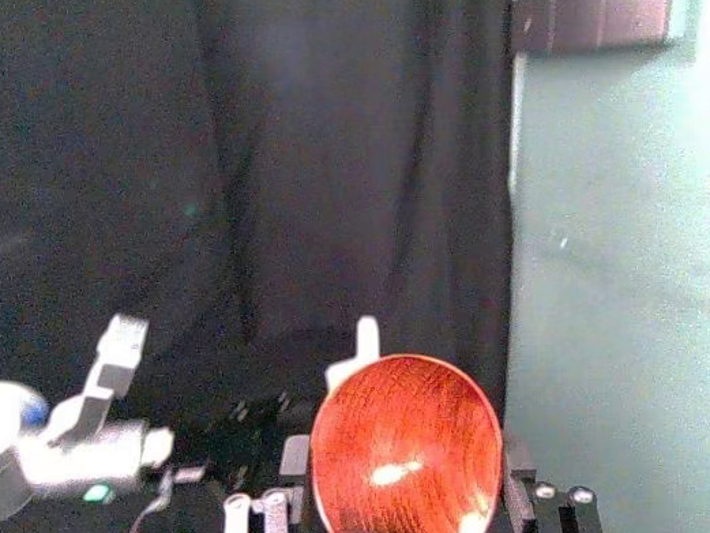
Pixel <285, 33> and pixel <273, 507>: which is further from the camera? pixel <285, 33>
Depth order question: does pixel <592, 292> come after pixel <230, 449> going away from the camera? Yes or no? yes
How much is the distance from pixel <393, 0> to pixel <186, 77>, in centimeters? Say it as you would aloud. thirty-four centimetres
Give me the depth of pixel <393, 0>. Use centimeters. Say it as you would aloud. eighty-three centimetres
Is it more than 60 centimetres from the camera to pixel <186, 77>? Yes or no? yes
the depth at pixel <406, 119>, in centimeters? Say it as you would aloud. eighty-nine centimetres
